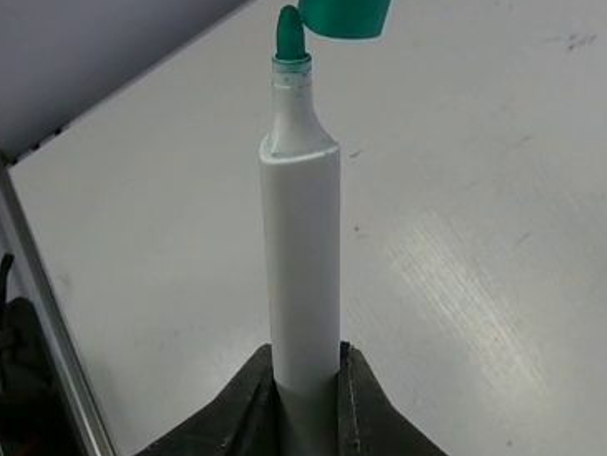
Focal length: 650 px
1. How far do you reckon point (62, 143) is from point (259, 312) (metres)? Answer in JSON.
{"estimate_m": 0.306}
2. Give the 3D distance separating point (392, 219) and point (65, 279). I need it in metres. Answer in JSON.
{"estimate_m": 0.322}
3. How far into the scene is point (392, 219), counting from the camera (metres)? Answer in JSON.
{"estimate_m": 0.559}
